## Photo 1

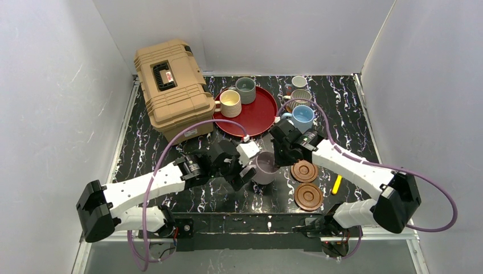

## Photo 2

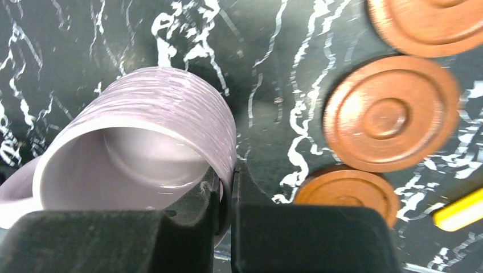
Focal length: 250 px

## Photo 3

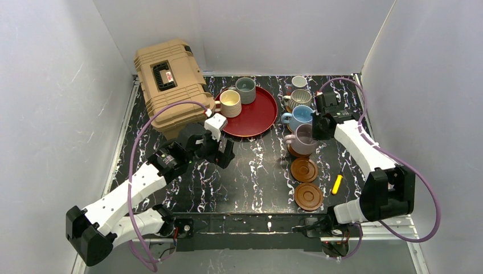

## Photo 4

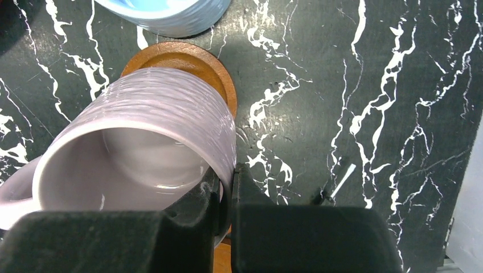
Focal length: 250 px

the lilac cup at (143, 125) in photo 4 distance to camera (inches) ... 3.8
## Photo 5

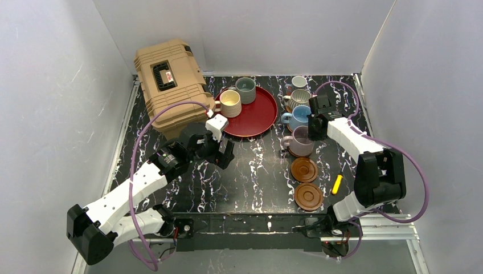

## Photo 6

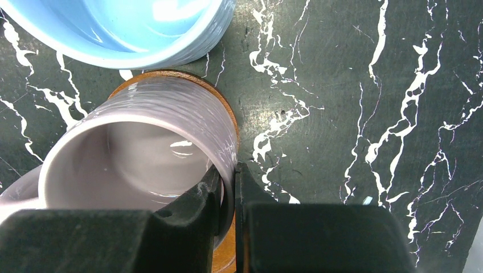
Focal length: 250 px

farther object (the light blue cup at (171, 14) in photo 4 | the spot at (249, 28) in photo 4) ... spot at (249, 28) in photo 4
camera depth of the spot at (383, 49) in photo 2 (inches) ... 7.9
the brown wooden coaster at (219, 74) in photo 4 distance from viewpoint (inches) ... 8.8
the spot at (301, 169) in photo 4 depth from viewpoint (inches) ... 10.8
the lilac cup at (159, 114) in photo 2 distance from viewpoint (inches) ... 4.1
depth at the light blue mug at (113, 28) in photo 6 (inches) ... 6.6
